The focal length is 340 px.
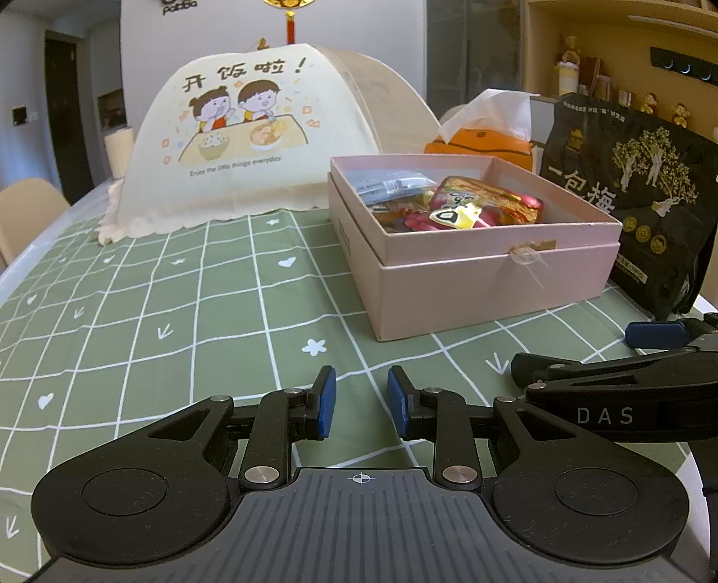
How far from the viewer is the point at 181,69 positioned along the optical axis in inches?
14.43

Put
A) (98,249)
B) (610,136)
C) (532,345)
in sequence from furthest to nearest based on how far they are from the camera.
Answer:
1. (98,249)
2. (610,136)
3. (532,345)

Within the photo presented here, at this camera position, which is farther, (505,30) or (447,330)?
(505,30)

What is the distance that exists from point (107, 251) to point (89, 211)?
318 millimetres

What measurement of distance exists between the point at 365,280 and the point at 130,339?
0.170 meters

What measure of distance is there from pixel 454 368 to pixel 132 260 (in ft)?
1.052

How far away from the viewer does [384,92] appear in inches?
23.55

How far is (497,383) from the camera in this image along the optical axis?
0.169 metres

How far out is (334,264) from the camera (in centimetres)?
27.1

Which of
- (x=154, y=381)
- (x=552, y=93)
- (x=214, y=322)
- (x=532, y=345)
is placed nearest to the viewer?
(x=154, y=381)

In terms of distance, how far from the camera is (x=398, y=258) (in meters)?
0.170

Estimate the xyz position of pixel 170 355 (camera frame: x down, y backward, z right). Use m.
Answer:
(0.037, -0.185, -0.119)

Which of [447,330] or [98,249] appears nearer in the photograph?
[447,330]

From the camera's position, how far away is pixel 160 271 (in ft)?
0.887

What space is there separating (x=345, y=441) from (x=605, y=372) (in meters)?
0.115

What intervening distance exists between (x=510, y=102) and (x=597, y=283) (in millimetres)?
271

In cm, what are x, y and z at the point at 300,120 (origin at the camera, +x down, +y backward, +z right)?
(-21.9, -37.1, -7.3)

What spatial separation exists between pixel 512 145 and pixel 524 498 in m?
0.430

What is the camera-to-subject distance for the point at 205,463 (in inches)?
2.36

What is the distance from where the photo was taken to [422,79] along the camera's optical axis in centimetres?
177.4

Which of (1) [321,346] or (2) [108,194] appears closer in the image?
(1) [321,346]

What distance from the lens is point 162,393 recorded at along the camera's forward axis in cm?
16.0

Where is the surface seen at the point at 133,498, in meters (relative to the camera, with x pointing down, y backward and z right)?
(0.039, -0.045, -0.044)
